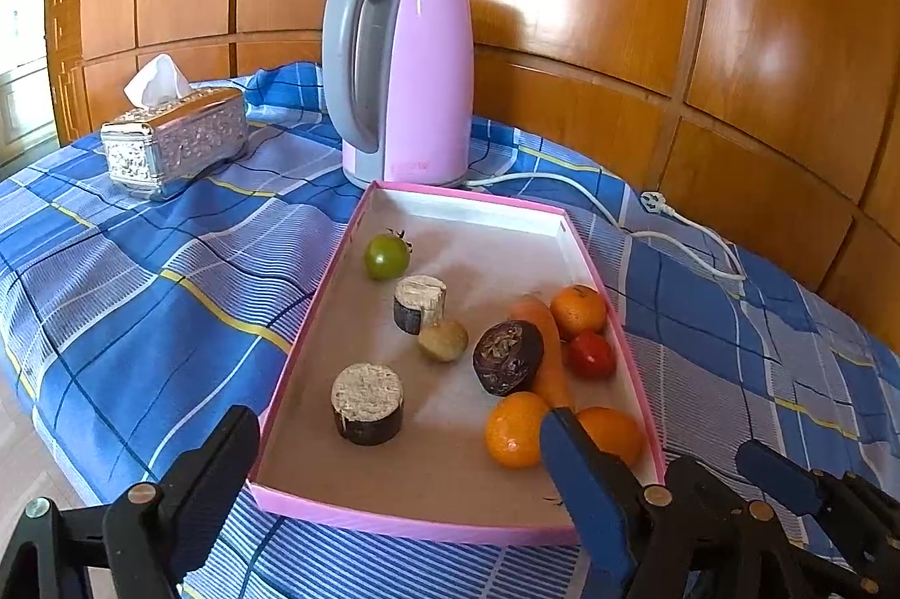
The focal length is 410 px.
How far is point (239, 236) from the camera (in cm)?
33.8
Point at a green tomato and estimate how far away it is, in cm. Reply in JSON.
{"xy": [386, 256], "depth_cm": 27.5}
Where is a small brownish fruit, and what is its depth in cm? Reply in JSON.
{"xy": [443, 340], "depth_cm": 22.4}
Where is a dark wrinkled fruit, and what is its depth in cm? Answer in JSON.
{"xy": [508, 358], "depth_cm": 20.1}
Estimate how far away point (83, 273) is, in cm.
27.6
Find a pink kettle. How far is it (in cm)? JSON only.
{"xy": [402, 76], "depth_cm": 32.9}
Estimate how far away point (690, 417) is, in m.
0.214
